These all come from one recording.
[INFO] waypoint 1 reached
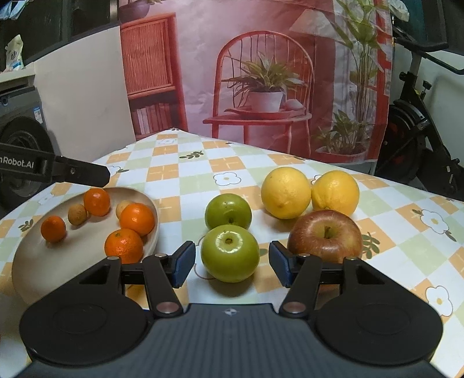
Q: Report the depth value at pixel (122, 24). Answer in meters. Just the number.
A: 0.538
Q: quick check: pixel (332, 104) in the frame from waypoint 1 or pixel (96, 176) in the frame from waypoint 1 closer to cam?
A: pixel (96, 176) in the frame from waypoint 1
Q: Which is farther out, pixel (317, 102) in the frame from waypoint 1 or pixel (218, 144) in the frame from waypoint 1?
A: pixel (317, 102) in the frame from waypoint 1
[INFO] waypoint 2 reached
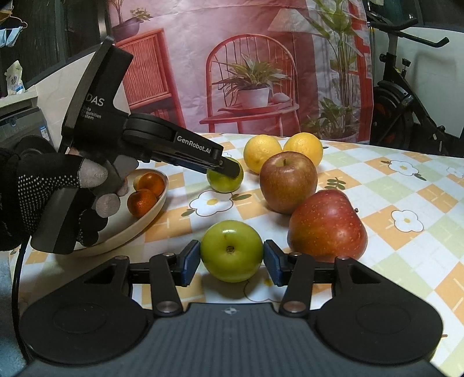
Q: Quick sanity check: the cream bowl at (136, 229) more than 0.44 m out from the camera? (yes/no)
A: no
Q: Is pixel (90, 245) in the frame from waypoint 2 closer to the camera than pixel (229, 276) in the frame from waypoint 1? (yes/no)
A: no
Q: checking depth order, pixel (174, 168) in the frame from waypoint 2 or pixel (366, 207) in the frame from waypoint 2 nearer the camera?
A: pixel (366, 207) in the frame from waypoint 2
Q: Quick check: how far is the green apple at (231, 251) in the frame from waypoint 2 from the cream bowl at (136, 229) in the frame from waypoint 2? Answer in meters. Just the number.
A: 0.131
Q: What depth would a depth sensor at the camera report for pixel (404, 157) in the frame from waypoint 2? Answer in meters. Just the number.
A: 0.295
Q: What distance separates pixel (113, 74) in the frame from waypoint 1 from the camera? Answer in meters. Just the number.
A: 0.868
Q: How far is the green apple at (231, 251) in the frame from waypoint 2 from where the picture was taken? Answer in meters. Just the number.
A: 0.130
